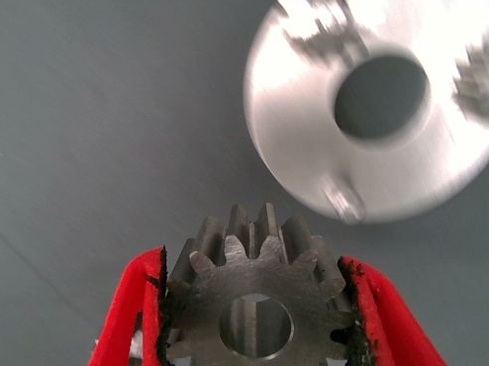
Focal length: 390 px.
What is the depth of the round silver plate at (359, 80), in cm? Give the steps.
Physical size ≈ 11.0 cm
Endpoints: (247, 69), (455, 91)
Apparent size = √((455 − 247)² + (91 − 69)²) = 209 px
Distance = focal length × physical size / apparent size = 390 × 11.0 / 209 = 20.5 cm
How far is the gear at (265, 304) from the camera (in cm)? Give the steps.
Physical size ≈ 3.7 cm
Endpoints: (173, 304), (348, 304)
Apparent size = 348 − 173 = 175 px
Distance = focal length × physical size / apparent size = 390 × 3.7 / 175 = 8.2 cm
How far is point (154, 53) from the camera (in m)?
0.206
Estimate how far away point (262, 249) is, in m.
0.078
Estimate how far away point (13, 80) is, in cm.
21.3
